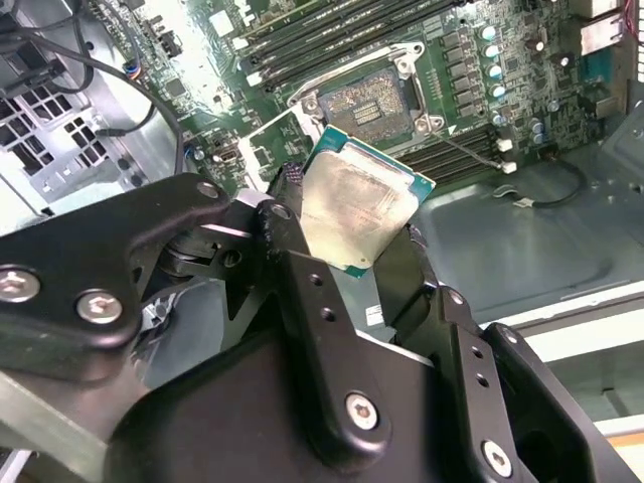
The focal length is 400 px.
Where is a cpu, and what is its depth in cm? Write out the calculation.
Pixel: (357, 206)
Endpoints: (302, 179), (398, 231)
Apparent size = √((398 - 302)² + (231 - 179)²) = 109 px
Actual size ≈ 4.1 cm
Depth = focal length × actual size / apparent size = 400 × 4.1 / 109 = 15.0 cm
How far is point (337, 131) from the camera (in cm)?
13.4
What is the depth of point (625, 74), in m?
0.252
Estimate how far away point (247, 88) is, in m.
0.289
